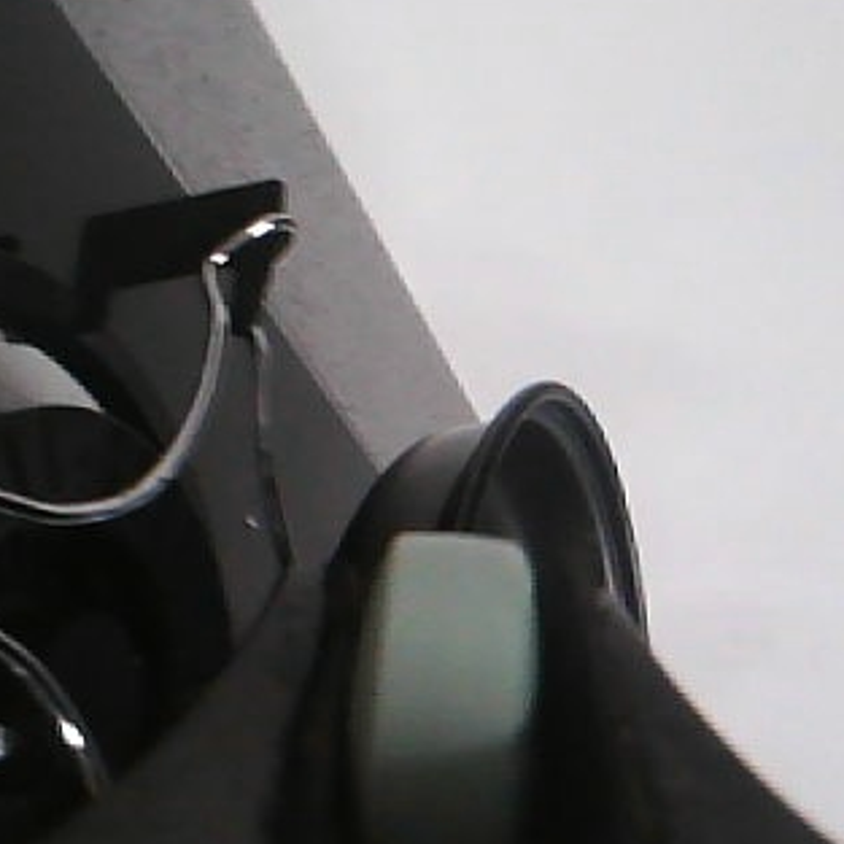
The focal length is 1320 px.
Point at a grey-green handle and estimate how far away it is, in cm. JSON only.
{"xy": [440, 705], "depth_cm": 10.3}
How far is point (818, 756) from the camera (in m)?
0.906
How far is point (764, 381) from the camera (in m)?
0.582
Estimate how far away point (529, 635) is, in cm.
10.9
